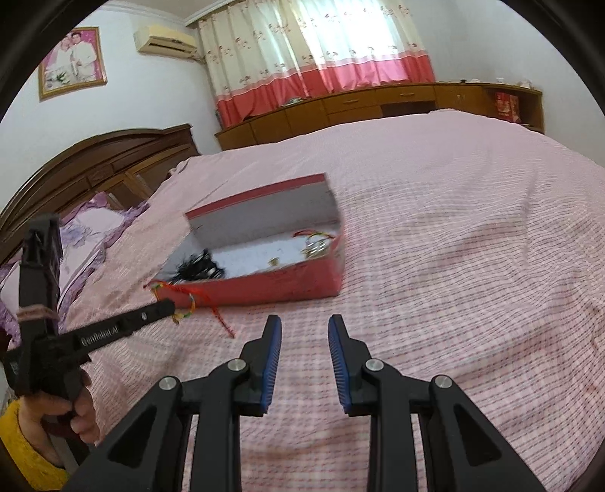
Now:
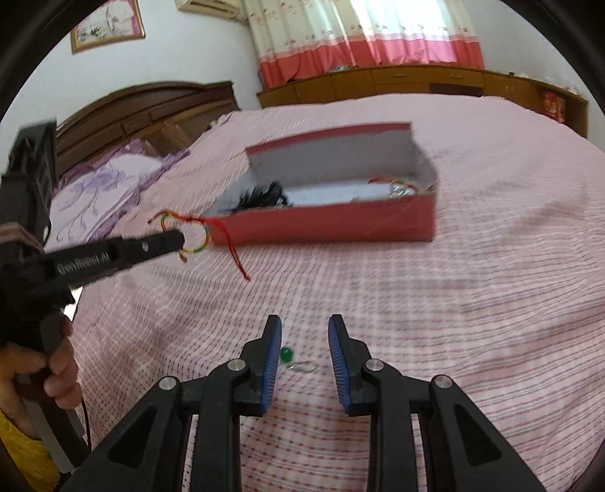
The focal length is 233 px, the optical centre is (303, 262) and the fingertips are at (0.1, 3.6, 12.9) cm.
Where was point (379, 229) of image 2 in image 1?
[285, 292]
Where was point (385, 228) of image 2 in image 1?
[289, 291]
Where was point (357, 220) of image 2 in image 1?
[265, 287]
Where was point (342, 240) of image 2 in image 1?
[259, 303]
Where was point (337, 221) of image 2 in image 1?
[248, 290]
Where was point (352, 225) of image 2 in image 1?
[260, 292]
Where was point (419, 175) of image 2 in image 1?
[338, 223]
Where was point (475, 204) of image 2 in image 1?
[390, 247]
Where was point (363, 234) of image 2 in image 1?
[273, 298]
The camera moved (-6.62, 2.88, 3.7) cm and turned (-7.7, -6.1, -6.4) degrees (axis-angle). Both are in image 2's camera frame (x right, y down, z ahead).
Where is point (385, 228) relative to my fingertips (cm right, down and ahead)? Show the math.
Same point in image 1: (289, 291)
Lens distortion: small
Without the rotation = (289, 291) rotated by (7.7, 6.1, 6.4) degrees = (312, 259)
Disparity in x = 312 - 385 = -73 px
Pixels from centre = 312 - 303 = 9 px
Depth = (focal length * move right - pixels from centre * move ahead) / disparity = (233 * (-6.62) - 9 * 3.7) / (-73) = (-1542.46 - 33.3) / (-73) = -1575.76 / (-73) = 21.6 cm
Right of the camera ~ 8.0 cm
Down from the camera ~ -3.3 cm
From the fingertips = (right, down, depth) - fingertips = (8.0, -3.3, 21.6) - (0.1, 3.6, 12.9) = (7.9, -6.9, 8.7) cm
Between the fingers? no
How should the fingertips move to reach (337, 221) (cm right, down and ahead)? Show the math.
Same point in image 1: (248, 290)
Lens distortion: small
Without the rotation = (248, 290) rotated by (7.7, 6.1, 6.4) degrees = (273, 254)
Disparity in x = 273 - 337 = -64 px
Pixels from centre = 273 - 303 = -30 px
Depth = (focal length * move right - pixels from centre * move ahead) / disparity = (233 * (-6.62) - (-30) * 3.7) / (-64) = (-1542.46 - (-111)) / (-64) = -1431.46 / (-64) = 22.4 cm
Right of the camera = (x - centre x) * depth / focal length = (337 - 303) * 22.4 / 233 = 3.3 cm
Down from the camera = (y - centre y) * depth / focal length = (221 - 262) * 22.4 / 233 = -3.9 cm
From the fingertips = (right, down, depth) - fingertips = (3.3, -3.9, 22.4) - (0.1, 3.6, 12.9) = (3.2, -7.5, 9.5) cm
Between the fingers? no
